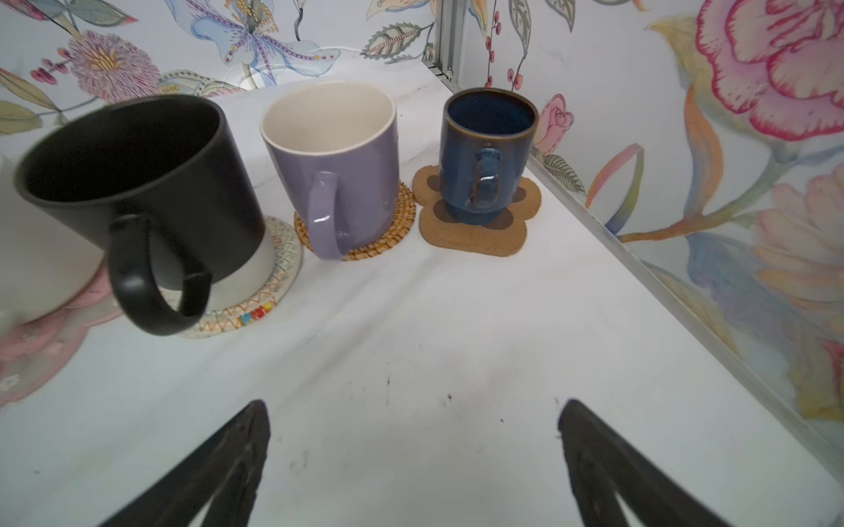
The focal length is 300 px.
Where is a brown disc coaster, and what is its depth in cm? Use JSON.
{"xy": [496, 238], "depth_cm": 24.0}
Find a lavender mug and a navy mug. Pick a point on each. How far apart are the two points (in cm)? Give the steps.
Lavender mug: at (329, 134), depth ≈ 23.6 cm
Navy mug: at (490, 119), depth ≈ 22.8 cm
Gap in the image plane ≈ 12.6 cm
Depth gap = 23.6 - 22.8 = 0.8 cm
Total distance = sqrt(gap in the image plane^2 + depth gap^2) = sqrt(12.6^2 + 0.8^2) = 12.6 cm
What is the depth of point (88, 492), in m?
0.150
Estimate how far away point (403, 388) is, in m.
0.178
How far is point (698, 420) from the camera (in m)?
0.166
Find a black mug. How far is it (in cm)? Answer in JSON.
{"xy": [139, 174], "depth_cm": 18.3}
